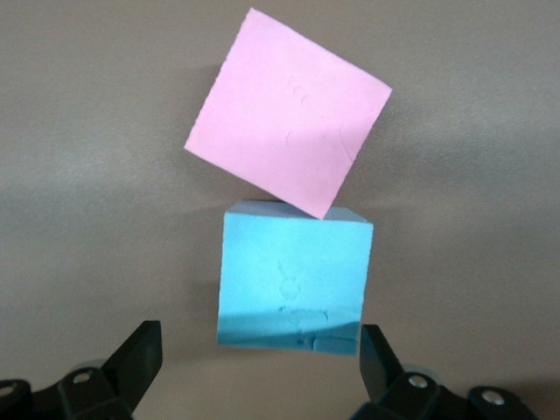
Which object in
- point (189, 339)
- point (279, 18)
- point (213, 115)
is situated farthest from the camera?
point (189, 339)

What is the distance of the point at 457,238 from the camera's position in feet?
0.661

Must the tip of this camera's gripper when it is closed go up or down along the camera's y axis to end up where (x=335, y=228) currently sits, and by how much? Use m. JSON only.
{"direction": "up", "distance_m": 0.056}

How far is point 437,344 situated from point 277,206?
137 millimetres

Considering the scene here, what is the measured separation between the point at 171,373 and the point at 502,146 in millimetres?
241

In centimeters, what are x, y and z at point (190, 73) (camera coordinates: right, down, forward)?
(-5.1, -7.7, 18.7)

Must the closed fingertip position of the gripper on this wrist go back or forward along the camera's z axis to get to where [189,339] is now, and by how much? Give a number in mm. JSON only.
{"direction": "forward", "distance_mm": 43}

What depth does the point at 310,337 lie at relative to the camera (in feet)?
0.480

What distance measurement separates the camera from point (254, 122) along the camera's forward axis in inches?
5.24

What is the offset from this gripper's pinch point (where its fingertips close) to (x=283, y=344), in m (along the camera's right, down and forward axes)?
(0.011, -0.006, -0.018)

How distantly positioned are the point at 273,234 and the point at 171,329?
0.366 feet

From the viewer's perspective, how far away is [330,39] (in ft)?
0.607

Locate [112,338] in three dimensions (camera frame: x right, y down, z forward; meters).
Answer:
(-0.105, 0.077, 0.207)

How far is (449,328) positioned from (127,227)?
0.205 m

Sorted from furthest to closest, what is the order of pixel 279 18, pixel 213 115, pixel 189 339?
pixel 189 339 > pixel 279 18 > pixel 213 115

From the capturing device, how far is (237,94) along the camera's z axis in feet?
0.431

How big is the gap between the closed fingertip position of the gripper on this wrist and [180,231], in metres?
0.080

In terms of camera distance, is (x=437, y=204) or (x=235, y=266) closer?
(x=235, y=266)

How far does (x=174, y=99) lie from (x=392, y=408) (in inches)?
6.96

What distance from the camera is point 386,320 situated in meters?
0.208

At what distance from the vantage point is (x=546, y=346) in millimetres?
211

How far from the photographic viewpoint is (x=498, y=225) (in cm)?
20.1

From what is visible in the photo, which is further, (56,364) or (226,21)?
(56,364)

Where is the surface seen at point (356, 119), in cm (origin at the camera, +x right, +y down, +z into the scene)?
(2.9, -3.7, 13.4)

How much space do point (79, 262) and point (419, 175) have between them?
0.207 meters

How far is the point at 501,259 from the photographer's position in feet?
0.668

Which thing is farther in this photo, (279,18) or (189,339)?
(189,339)
